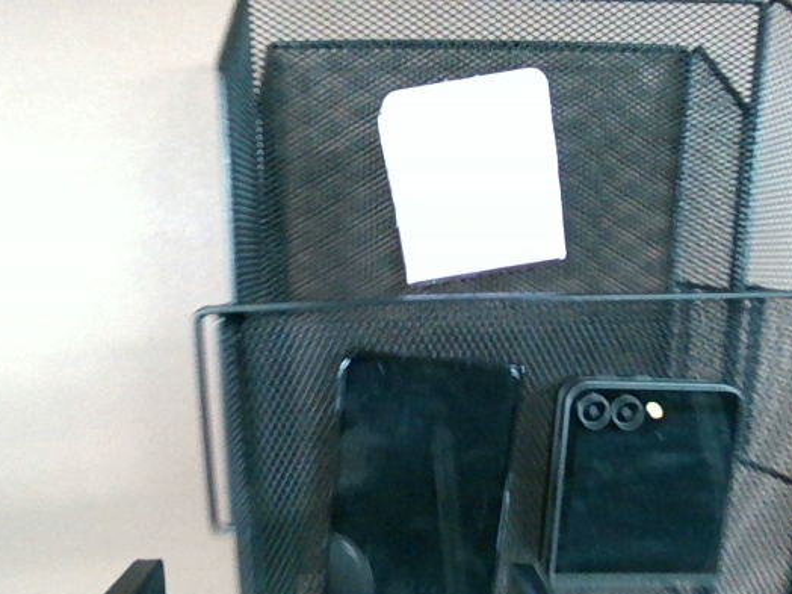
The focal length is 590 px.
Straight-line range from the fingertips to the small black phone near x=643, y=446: 134 millimetres.
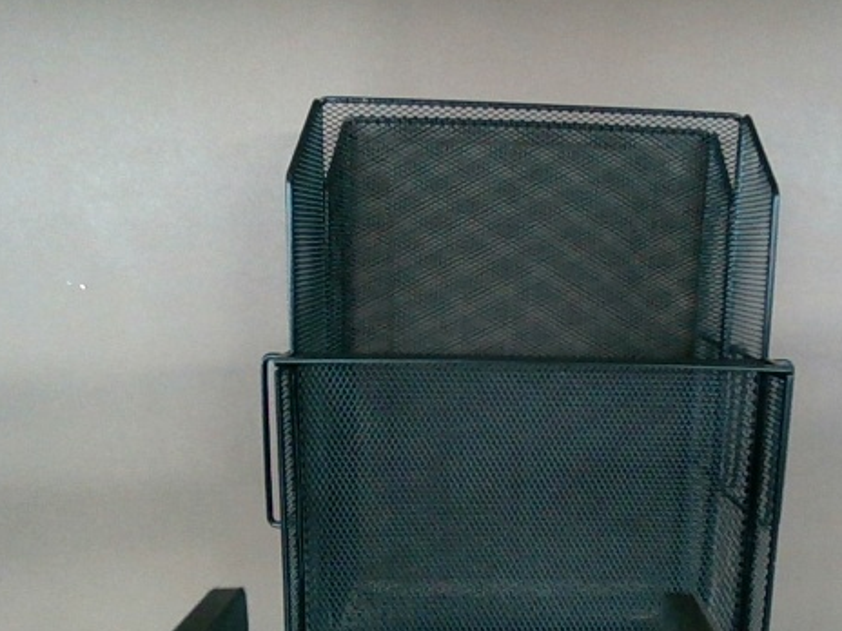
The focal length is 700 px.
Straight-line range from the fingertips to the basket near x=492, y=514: 325 millimetres.
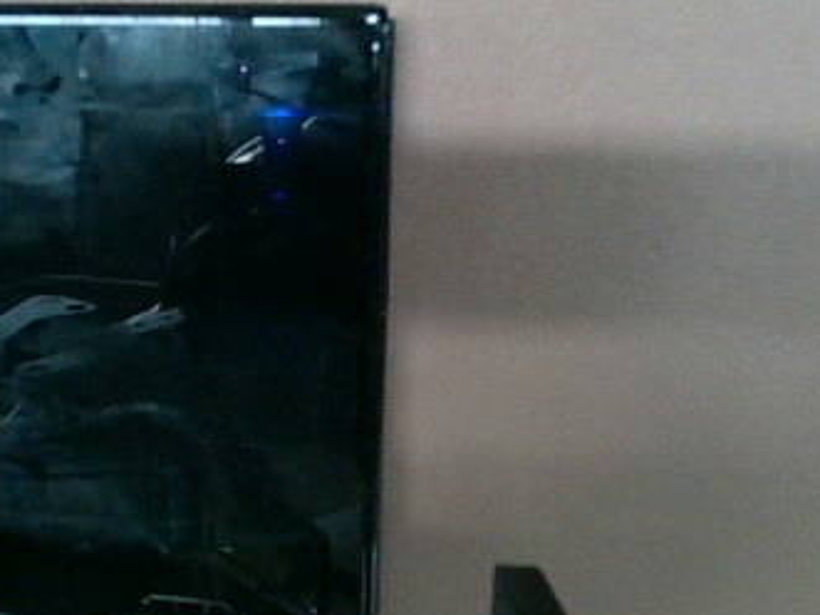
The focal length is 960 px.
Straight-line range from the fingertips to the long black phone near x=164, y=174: 71 millimetres.
